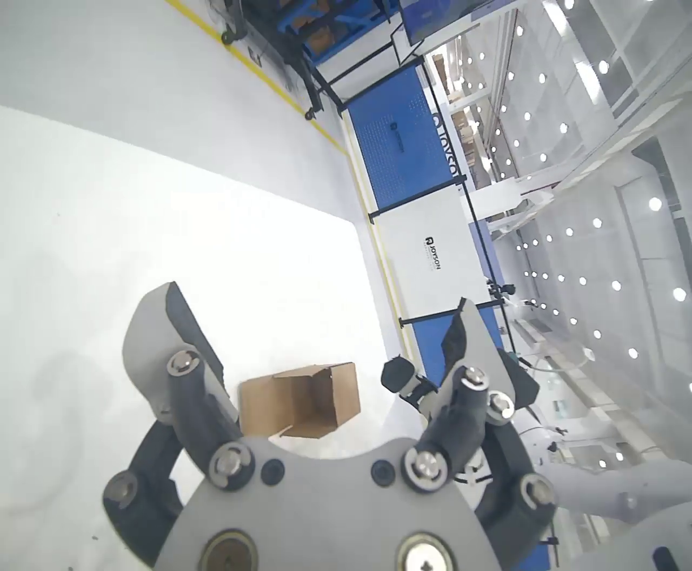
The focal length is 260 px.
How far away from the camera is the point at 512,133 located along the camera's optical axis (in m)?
4.972

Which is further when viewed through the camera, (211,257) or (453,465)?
(211,257)

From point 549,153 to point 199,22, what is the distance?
5561 mm

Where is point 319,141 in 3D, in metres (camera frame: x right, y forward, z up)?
(-0.114, 2.532, 1.470)

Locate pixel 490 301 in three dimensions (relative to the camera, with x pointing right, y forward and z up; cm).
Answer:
(178.8, 285.9, -13.1)

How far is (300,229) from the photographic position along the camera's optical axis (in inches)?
21.49

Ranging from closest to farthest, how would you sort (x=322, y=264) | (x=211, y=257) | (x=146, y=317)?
(x=146, y=317), (x=211, y=257), (x=322, y=264)

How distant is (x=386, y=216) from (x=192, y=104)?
2531 mm

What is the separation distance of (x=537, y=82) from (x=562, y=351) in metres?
4.988

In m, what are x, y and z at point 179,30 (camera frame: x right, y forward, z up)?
(-0.783, 1.221, 1.350)

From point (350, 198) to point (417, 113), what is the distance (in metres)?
1.335

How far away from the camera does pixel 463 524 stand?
0.157ft

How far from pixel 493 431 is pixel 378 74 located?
4.099 meters

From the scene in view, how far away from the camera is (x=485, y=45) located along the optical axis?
404.8cm

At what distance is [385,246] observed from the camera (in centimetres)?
336.9

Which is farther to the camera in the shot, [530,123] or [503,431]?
[530,123]

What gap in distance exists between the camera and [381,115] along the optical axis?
322.3 cm

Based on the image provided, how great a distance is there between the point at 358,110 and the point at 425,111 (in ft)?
2.954

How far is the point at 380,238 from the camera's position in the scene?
339.3cm

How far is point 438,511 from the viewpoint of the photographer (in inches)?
1.96

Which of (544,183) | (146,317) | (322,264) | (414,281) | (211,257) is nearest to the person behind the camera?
(146,317)

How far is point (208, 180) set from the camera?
349mm

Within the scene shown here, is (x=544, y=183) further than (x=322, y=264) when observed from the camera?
Yes
